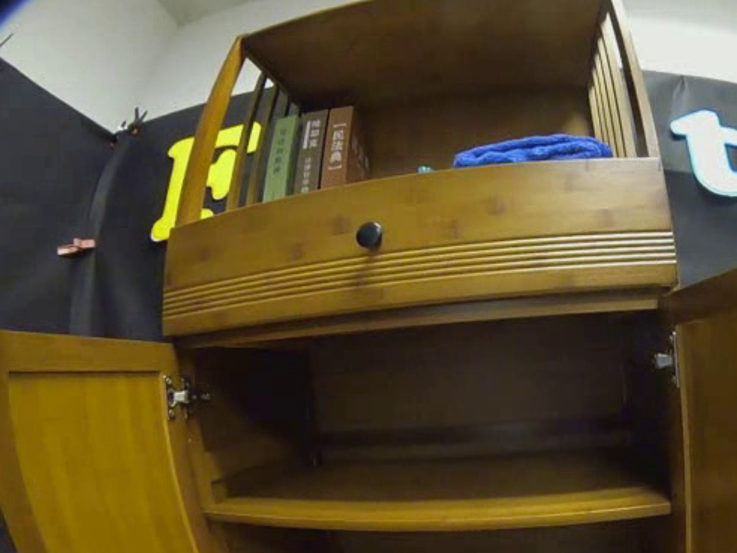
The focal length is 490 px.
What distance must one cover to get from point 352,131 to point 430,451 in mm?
636

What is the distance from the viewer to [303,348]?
33.62 inches

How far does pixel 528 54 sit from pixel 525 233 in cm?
53.9

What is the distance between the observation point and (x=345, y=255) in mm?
471

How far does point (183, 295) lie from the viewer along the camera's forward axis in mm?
529

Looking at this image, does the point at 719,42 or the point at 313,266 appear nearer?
the point at 313,266

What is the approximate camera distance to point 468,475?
58.1cm

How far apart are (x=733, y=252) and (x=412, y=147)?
762 millimetres

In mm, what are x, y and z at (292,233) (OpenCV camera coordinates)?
(-81, -52, 499)

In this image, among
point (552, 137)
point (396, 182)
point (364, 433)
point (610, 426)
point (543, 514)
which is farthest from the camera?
point (364, 433)

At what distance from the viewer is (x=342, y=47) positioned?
29.50 inches

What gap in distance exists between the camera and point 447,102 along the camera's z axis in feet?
3.057

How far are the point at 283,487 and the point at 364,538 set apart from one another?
0.308 m

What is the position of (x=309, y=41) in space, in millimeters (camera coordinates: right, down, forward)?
(-142, -441, 724)

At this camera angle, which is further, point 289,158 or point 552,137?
point 289,158

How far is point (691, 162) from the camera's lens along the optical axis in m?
0.940

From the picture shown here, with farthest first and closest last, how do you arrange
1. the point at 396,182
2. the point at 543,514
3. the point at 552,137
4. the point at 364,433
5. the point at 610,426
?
the point at 364,433
the point at 610,426
the point at 552,137
the point at 396,182
the point at 543,514

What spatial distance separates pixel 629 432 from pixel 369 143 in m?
0.783

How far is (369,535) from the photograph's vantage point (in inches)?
31.04

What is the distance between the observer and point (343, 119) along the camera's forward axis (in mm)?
802

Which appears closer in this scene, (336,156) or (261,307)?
(261,307)

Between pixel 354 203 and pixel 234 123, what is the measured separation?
2.801ft

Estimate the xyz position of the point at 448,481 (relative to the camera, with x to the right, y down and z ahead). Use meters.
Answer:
(0.090, 0.297, 0.561)
